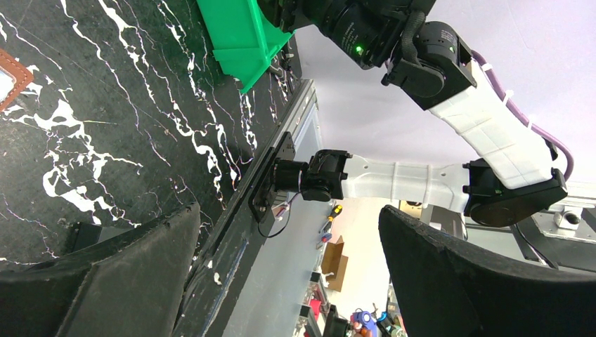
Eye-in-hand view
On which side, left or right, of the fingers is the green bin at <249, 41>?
From what I can see, left.
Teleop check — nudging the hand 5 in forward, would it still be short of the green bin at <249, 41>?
Yes
